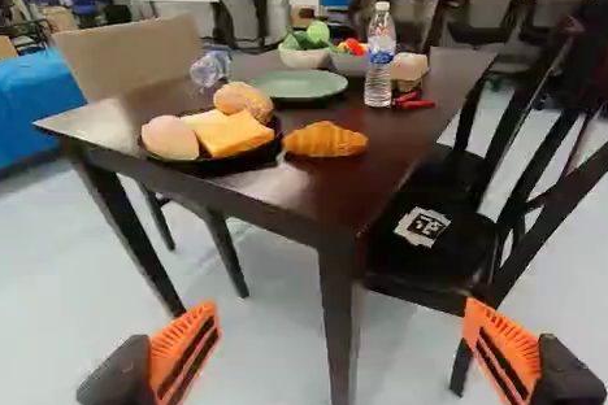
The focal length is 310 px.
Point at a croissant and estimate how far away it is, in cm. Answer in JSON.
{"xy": [326, 140], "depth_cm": 50.7}
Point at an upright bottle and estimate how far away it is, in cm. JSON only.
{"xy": [381, 55], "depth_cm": 63.8}
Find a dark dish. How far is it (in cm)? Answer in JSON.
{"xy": [253, 160], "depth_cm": 51.5}
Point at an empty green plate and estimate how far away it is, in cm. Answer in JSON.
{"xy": [303, 86], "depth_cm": 83.3}
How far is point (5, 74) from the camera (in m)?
1.73
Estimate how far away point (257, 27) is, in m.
2.70
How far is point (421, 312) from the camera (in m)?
1.16
